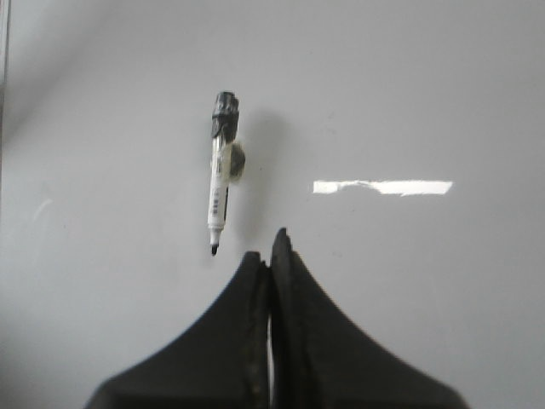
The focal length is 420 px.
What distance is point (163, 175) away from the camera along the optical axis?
1.210 feet

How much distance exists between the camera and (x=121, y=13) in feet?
1.252

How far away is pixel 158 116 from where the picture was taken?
0.373 m

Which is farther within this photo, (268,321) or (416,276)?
(416,276)

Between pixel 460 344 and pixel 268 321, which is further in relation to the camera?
pixel 460 344

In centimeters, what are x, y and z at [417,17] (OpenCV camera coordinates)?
(12.8, -14.9, 37.3)

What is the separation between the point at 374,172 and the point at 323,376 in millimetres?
313

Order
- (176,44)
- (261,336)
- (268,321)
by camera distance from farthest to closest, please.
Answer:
(176,44) → (268,321) → (261,336)

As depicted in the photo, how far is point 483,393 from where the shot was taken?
1.129ft

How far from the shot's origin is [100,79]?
37.7 centimetres

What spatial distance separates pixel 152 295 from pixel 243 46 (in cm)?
23.3

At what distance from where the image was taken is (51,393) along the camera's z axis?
0.359 metres

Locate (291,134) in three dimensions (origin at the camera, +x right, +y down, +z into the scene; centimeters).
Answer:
(1.6, -4.5, 36.8)

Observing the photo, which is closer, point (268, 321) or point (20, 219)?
point (268, 321)

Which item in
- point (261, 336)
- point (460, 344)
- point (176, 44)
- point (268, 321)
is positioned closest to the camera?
point (261, 336)

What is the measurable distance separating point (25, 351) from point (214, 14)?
33.8 cm

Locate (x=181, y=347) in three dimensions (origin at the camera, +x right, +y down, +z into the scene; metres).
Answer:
(-0.015, 0.027, 0.070)

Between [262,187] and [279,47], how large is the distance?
127 mm

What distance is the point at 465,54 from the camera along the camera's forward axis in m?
0.368

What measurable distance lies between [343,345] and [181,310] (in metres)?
0.311

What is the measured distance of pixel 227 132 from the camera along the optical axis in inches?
13.44

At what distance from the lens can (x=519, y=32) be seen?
36.8cm

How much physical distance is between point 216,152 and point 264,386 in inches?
11.26
